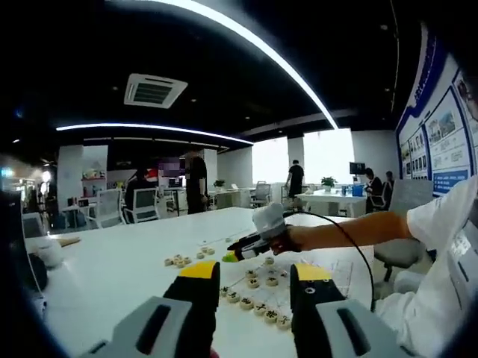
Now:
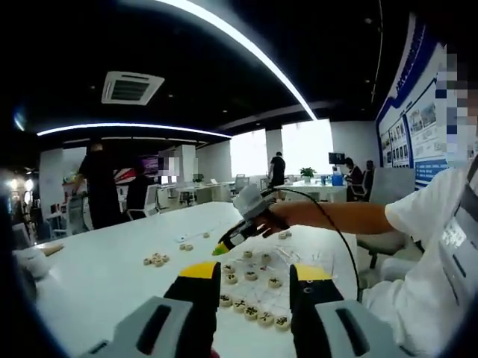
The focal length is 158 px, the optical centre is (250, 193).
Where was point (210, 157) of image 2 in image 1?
[231, 163]
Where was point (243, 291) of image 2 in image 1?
[265, 296]
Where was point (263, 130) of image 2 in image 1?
[285, 138]
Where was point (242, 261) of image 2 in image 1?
[264, 267]
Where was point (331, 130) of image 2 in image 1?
[352, 139]
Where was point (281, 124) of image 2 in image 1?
[303, 133]
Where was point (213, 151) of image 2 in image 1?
[235, 157]
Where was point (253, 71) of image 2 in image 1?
[275, 79]
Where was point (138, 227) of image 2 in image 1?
[158, 228]
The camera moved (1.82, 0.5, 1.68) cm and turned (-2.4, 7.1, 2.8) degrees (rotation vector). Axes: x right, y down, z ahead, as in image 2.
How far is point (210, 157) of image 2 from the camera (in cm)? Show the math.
Match in image 1: (231, 163)
Lens distortion: small
With the camera's turn undone = (231, 163) rotated by (2.4, -7.1, -2.8) degrees = (209, 157)
Disparity in x = 209 - 210 = -1 px, too small to triangulate
Estimated depth ≈ 663.4 cm
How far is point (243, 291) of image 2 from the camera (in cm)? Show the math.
Match in image 1: (265, 296)
Lens distortion: too large to triangulate
Estimated depth ≈ 27.6 cm
